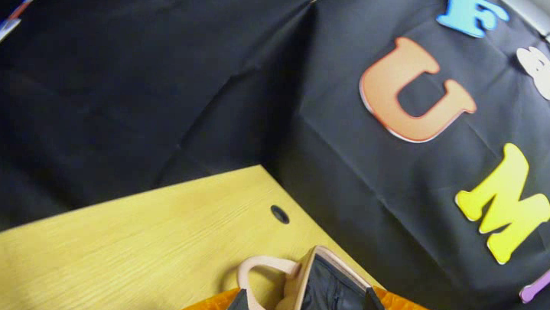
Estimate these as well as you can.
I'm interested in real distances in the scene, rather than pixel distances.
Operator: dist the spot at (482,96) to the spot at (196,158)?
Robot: Approx. 86.5cm
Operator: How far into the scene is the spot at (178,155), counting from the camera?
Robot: Approx. 69.0cm
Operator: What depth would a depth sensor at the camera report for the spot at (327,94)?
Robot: Approx. 60.9cm
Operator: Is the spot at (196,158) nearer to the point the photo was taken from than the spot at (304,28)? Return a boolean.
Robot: False
